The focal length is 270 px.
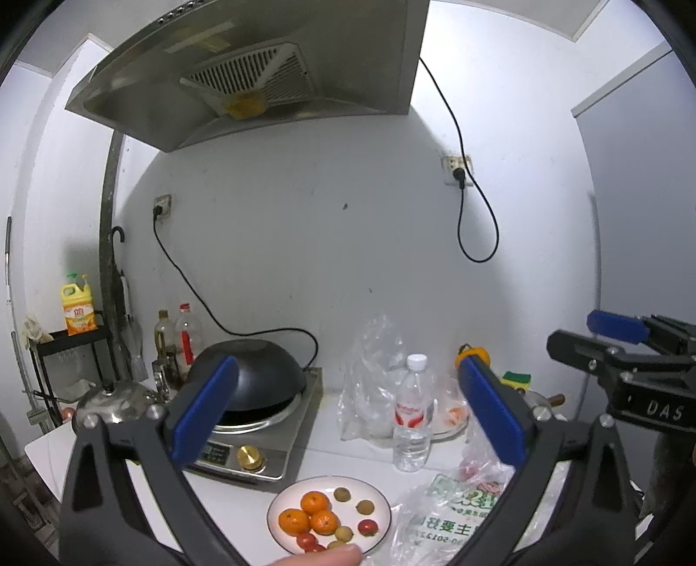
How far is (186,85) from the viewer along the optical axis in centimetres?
47.4

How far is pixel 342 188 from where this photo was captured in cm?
71.5

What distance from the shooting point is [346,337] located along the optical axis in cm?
73.8

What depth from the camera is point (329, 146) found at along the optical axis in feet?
2.33

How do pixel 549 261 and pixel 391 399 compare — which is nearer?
pixel 391 399

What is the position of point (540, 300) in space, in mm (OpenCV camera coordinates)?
(604, 59, 667)

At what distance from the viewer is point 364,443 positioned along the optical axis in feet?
1.60

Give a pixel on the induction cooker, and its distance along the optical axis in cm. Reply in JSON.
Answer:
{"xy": [261, 453], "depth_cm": 35.7}

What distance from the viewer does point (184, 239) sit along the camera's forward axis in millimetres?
775

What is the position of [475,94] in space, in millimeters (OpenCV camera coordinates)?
(431, -622, 646)

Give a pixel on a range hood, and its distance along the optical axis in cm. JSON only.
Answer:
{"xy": [243, 74], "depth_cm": 46.9}

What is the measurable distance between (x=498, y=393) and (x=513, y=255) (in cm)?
74.8

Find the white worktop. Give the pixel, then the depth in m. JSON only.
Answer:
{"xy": [357, 453], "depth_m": 0.456}

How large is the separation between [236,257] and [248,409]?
0.46 metres

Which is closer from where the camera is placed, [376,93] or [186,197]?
[376,93]

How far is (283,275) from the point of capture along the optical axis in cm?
74.6

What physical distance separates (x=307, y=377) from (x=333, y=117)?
2.492ft

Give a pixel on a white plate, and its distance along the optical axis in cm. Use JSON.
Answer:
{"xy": [383, 500], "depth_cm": 29.2}

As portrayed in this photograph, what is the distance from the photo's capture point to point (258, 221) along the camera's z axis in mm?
744

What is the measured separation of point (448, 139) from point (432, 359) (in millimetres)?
653

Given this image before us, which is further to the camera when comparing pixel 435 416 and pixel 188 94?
pixel 188 94
